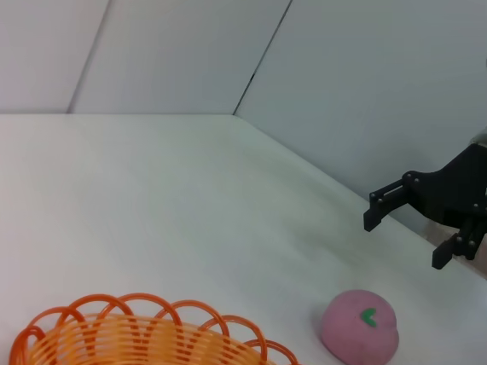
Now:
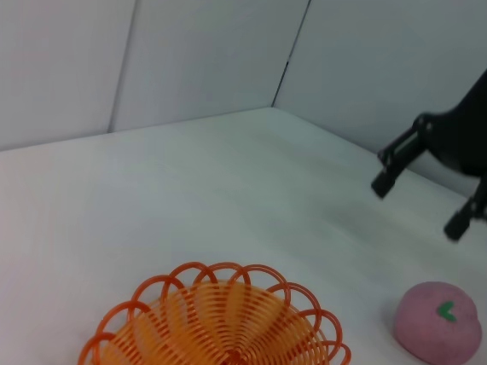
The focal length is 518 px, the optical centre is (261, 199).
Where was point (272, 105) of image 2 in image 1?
[234, 113]
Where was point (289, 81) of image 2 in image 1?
[253, 93]
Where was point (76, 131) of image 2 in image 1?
[35, 106]
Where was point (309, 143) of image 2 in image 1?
[264, 154]
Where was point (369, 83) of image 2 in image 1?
[328, 106]
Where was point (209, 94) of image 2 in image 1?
[173, 92]
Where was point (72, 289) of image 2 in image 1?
[14, 253]
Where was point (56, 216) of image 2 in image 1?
[6, 183]
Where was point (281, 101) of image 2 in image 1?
[244, 111]
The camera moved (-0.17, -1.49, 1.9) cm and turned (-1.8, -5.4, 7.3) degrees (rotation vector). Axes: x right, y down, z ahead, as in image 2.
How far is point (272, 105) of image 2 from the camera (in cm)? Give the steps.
Match in image 1: (234, 113)
Lens distortion: small
Corrected for the turn = (234, 113) rotated by (1.8, 5.4, -7.3) degrees = (271, 97)
Parallax in y = 97 − 105 = -8 px, too small to triangulate
Depth by eye ≈ 86.0 cm
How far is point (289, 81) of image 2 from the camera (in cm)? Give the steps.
Match in image 1: (253, 93)
Lens distortion: small
Corrected for the turn = (253, 93) rotated by (1.8, 5.4, -7.3) degrees = (287, 75)
Parallax in y = 75 − 81 = -6 px, too small to triangulate
Depth by eye ≈ 84.1 cm
